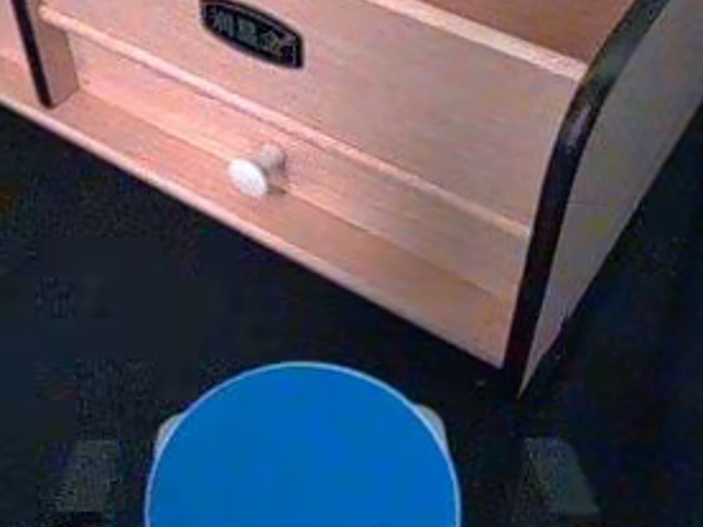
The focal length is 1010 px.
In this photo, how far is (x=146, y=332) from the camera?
26.5cm

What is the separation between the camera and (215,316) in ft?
0.881

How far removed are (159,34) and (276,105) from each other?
38mm

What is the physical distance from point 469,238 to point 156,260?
0.293ft

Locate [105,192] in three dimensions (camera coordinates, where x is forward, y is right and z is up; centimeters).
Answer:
(29.5, -7.4, 2.1)

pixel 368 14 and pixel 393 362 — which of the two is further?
pixel 393 362

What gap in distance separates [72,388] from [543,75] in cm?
14.1

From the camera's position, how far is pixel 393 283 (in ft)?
0.875

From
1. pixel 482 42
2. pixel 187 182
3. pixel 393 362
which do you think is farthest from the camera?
pixel 187 182

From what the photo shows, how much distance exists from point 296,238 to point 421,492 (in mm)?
136

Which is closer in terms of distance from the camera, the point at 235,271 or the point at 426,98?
the point at 426,98

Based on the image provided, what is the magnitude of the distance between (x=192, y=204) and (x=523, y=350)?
0.104 m

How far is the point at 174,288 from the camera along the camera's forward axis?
0.273m

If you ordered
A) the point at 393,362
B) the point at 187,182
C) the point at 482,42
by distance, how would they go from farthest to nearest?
the point at 187,182, the point at 393,362, the point at 482,42

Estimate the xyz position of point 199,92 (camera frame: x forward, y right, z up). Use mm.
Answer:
(262, -41, 46)

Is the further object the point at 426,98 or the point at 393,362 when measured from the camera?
the point at 393,362

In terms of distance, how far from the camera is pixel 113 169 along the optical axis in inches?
11.86

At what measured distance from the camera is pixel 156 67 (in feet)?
0.874

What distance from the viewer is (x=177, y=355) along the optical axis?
0.856 feet

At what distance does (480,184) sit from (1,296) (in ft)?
0.443

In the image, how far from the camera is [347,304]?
27.2cm

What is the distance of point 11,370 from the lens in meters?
0.257

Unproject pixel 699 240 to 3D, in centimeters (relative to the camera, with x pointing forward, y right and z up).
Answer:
(28.5, 9.5, 0.7)
